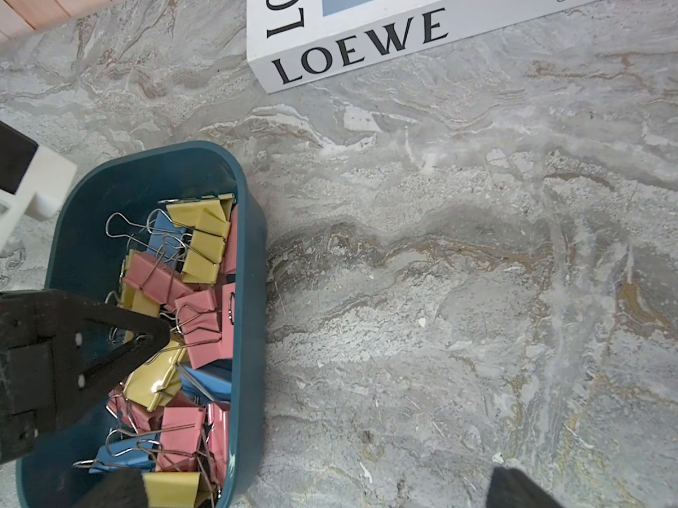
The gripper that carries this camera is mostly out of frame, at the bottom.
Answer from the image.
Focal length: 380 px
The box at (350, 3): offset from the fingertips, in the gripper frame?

21 mm to the right, 131 mm up, 287 mm forward

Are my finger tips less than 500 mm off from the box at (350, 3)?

Yes

